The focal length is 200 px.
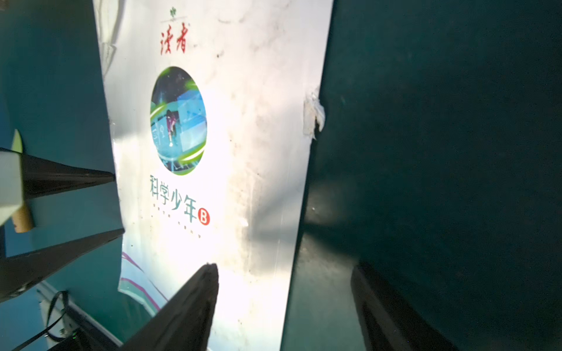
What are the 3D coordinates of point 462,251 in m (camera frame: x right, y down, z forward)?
(0.073, 0.031, 0.079)

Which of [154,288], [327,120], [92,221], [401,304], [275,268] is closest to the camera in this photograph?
[401,304]

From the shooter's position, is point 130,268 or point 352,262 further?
point 130,268

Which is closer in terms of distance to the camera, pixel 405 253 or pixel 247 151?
pixel 405 253

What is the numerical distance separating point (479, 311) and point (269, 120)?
11.9 centimetres

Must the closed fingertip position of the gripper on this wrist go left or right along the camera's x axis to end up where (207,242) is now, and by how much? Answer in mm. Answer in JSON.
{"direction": "left", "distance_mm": 58}

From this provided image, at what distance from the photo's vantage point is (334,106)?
9.5 centimetres

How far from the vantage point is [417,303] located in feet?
0.290

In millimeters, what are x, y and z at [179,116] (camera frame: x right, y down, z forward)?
(-70, -34, 137)

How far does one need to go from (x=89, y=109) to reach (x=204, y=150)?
0.584ft

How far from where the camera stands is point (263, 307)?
129 mm

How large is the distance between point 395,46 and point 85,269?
41.6cm

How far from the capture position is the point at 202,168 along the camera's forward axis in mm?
134

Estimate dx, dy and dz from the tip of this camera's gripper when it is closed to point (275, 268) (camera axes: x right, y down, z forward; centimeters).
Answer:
(-0.8, 0.6, 2.7)

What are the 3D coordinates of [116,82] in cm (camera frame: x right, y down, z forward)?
(-14.3, -7.0, 17.1)

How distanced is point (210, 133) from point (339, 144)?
0.264 feet

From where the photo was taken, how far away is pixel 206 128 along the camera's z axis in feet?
0.417

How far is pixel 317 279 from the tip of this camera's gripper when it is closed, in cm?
2.3

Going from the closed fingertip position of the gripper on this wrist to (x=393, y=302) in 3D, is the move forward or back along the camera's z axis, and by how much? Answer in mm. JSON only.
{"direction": "back", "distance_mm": 25}

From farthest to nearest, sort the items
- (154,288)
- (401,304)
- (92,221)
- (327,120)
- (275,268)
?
1. (92,221)
2. (154,288)
3. (275,268)
4. (327,120)
5. (401,304)

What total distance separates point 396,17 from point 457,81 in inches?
1.34

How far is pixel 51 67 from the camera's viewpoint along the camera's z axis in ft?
0.818

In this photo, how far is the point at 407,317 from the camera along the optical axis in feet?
0.209

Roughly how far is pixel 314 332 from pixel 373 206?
79mm

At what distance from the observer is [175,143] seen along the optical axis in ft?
0.469

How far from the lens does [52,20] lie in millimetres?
232

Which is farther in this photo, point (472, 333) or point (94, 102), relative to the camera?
point (94, 102)
